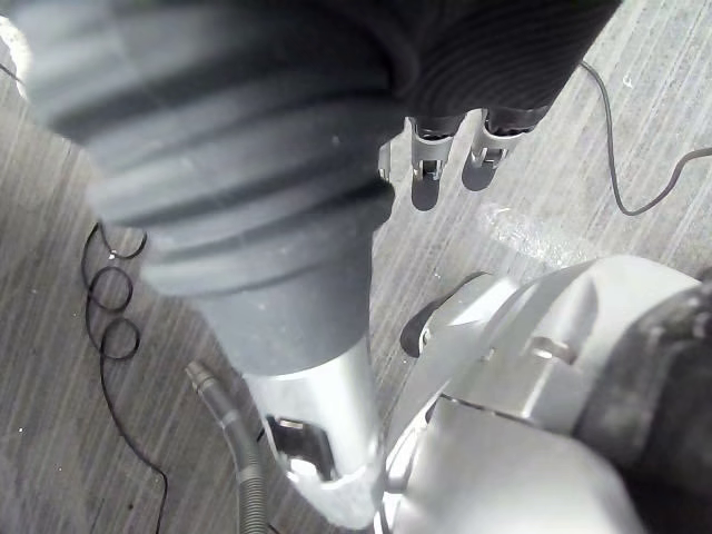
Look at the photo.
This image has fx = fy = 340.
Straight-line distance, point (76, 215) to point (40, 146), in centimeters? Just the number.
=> 22.2
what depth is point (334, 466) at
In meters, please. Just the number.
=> 0.080
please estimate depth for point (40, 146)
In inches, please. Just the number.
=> 33.1
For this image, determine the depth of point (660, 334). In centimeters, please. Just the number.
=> 9.3
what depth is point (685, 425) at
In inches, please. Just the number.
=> 3.0
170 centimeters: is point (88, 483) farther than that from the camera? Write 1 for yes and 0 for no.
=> 0
